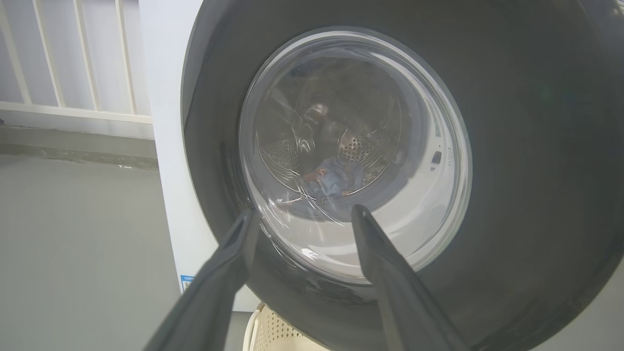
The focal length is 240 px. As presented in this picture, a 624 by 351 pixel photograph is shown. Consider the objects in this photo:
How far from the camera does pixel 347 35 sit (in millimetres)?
320

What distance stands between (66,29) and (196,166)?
4.140 ft

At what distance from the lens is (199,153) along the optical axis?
0.36 meters

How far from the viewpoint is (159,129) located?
37.4cm

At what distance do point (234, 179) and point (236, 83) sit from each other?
15.1 centimetres

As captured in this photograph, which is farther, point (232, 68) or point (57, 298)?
point (57, 298)

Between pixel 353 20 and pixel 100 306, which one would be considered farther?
pixel 100 306

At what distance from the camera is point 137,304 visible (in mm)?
575

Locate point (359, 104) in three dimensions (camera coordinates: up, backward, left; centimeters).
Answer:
(14.3, -40.6, -7.8)

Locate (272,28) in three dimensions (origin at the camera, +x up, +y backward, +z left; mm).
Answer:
(203, -296, 52)

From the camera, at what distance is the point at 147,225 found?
32.70 inches

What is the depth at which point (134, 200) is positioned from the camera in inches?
37.27

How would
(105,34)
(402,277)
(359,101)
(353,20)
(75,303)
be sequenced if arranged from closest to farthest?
(402,277), (353,20), (359,101), (75,303), (105,34)

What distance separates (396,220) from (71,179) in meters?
1.36

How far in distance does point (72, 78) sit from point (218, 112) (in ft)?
4.20

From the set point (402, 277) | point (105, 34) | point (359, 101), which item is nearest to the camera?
point (402, 277)

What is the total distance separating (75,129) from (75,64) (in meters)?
0.37

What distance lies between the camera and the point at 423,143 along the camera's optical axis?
422mm

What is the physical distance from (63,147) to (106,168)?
230 mm

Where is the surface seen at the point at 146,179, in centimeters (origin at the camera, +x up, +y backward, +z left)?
(4.1, -109.7, 78.5)

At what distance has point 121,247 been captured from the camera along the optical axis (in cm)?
73.2

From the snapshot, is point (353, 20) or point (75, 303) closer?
point (353, 20)

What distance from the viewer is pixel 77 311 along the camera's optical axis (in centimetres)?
53.3
